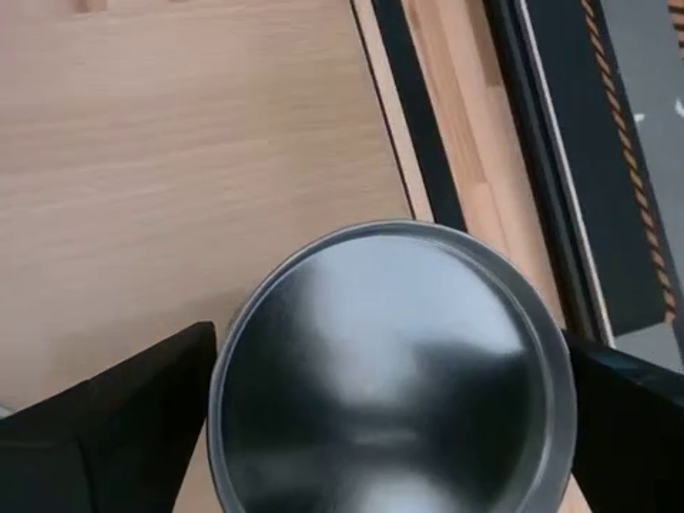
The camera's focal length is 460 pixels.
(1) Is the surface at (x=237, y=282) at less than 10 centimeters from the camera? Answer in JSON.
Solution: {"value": false}
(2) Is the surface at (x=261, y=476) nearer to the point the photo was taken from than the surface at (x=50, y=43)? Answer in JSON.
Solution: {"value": true}
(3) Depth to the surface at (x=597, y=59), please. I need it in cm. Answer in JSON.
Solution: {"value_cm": 151.2}
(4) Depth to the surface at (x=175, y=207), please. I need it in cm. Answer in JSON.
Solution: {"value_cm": 17.3}
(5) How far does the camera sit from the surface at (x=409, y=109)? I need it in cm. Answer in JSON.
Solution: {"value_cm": 16.3}
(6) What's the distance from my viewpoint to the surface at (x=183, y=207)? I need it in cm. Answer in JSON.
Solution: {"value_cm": 17.4}
